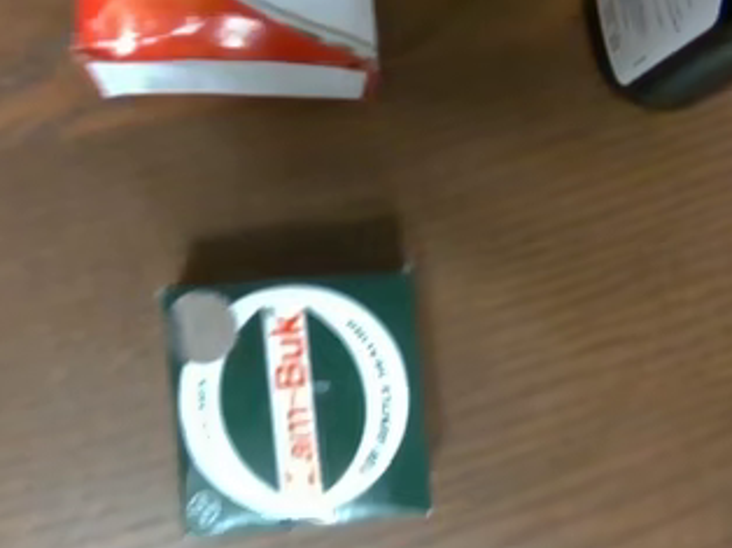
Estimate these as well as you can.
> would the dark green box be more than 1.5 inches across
yes
